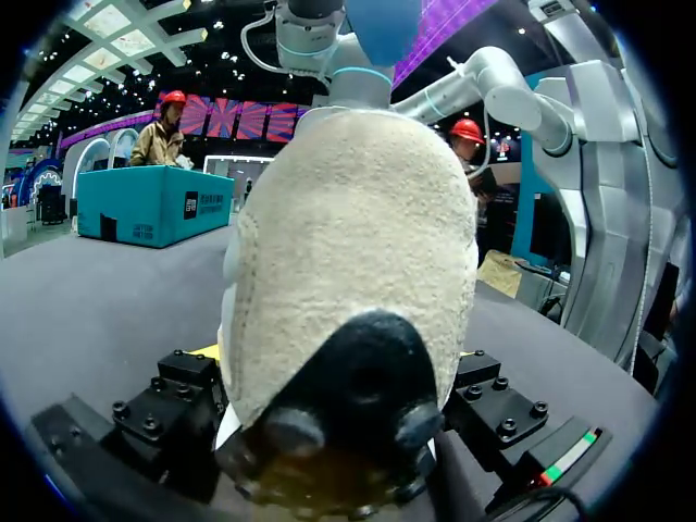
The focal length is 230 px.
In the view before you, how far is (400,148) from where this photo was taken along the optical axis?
0.174 ft

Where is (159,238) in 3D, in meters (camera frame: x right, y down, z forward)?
(-0.304, -0.037, 0.299)

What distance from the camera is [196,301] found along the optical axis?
0.179 metres

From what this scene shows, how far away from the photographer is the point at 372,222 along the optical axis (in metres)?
0.051

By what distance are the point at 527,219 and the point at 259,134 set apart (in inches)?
216.89

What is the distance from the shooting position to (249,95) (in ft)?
14.106

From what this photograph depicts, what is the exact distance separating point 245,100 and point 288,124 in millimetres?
1361

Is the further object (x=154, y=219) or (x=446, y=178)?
(x=154, y=219)

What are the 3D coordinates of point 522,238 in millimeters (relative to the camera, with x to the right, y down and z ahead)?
(1860, -222, 1792)

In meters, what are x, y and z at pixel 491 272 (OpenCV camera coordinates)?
(1.517, 0.119, 1.952)

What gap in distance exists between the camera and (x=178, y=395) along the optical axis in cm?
4.9

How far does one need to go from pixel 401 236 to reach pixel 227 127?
6.068 meters

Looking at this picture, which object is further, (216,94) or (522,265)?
(216,94)

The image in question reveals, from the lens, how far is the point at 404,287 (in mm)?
50

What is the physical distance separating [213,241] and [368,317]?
1.477ft

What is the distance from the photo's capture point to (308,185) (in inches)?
2.09

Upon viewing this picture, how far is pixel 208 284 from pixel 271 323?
0.216 m

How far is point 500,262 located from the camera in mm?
1879

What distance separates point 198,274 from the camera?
0.241 m

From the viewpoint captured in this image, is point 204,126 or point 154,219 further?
point 204,126

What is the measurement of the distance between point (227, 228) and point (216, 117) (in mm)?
5694

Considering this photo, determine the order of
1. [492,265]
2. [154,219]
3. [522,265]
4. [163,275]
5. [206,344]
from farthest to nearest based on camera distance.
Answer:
[492,265] → [522,265] → [154,219] → [163,275] → [206,344]

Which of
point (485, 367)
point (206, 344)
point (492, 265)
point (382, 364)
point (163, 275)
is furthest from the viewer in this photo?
point (492, 265)
